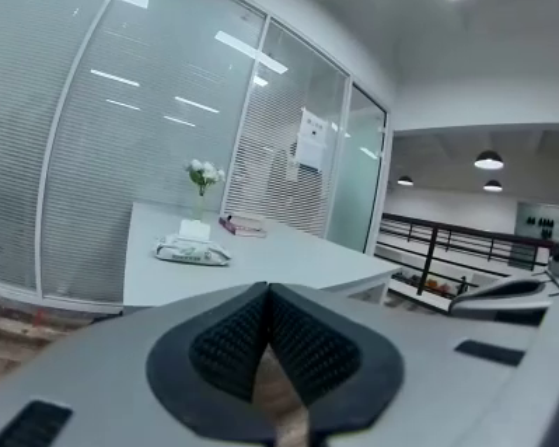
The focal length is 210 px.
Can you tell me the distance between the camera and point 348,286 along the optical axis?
0.67 metres

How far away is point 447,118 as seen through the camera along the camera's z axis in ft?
6.93

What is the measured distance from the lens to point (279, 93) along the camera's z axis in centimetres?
148.0

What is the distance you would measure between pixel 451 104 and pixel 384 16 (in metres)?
1.61

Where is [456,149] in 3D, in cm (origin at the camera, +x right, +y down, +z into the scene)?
(371.6, -136.6, 353.6)

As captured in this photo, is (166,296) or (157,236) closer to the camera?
(166,296)

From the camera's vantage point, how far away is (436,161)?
390.2 cm

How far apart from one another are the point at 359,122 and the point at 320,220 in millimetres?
1289

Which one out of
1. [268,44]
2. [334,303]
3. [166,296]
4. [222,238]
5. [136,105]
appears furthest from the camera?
[268,44]

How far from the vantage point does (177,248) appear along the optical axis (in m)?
0.50

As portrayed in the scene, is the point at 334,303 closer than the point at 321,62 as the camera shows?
Yes

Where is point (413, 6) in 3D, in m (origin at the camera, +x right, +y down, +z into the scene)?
(1.893, -2.749, 1.634)

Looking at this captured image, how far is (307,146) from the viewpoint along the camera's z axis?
1.77 m

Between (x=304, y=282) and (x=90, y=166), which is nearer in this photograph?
(x=304, y=282)

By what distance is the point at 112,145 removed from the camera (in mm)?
938

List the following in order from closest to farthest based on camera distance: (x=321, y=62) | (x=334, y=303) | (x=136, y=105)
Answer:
(x=334, y=303) → (x=136, y=105) → (x=321, y=62)

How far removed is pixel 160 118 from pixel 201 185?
51.8 centimetres

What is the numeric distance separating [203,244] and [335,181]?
1765mm

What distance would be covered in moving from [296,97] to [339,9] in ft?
4.99

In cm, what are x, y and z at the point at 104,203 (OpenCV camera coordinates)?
(-100.1, -7.2, 99.5)

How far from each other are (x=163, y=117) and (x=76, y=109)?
0.52 m

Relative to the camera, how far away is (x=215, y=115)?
4.068 ft

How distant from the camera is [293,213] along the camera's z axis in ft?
6.02
